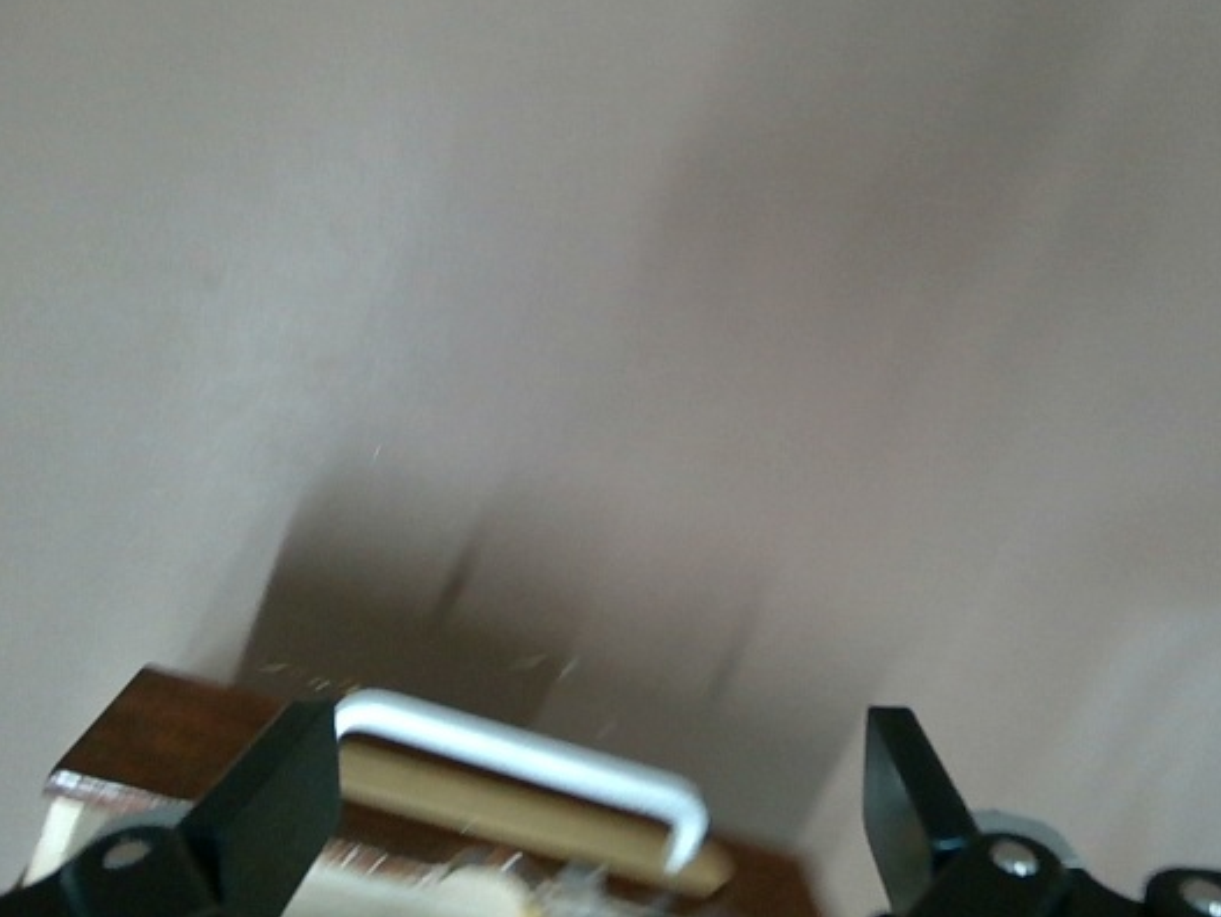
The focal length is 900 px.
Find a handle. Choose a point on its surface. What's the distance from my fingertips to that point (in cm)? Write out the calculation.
Where the fingertips would meet: at (610, 730), depth ≈ 16.4 cm
Handle: at (537, 755), depth ≈ 36.7 cm
Forward = object depth - fingertip depth = 36.7 - 16.4 = 20.3 cm
Right of the fingertips ≈ -4.3 cm
Down from the fingertips ≈ 8.5 cm
Distance = √(forward² + right² + down²) = √(20.3² + (-4.3)² + 8.5²) = 22.4 cm
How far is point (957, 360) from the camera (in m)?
0.51
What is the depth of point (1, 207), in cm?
42.8
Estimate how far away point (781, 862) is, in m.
0.42
